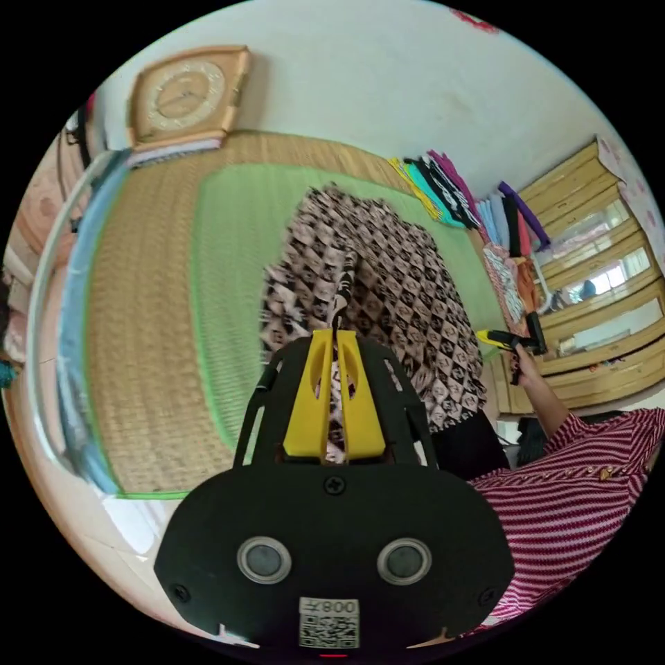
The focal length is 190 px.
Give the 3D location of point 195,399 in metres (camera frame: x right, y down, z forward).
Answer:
(-0.204, 0.086, 0.231)

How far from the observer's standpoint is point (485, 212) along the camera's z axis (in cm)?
83.5

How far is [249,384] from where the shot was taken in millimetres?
265

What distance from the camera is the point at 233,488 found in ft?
0.144

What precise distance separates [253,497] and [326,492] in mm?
22

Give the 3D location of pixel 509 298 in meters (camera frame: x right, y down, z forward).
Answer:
(0.868, -0.209, 0.738)

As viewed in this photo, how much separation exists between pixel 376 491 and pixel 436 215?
3.020 feet

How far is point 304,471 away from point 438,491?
0.042 metres

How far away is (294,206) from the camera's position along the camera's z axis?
38.1 centimetres

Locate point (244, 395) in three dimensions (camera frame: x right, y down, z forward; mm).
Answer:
(-135, 80, 259)

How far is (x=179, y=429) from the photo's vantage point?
208 mm

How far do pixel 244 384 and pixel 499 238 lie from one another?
4.747 feet

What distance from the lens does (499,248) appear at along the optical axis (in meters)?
0.807

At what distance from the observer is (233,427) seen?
0.240m

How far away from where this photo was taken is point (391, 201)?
0.567m

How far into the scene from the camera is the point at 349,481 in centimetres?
4.8
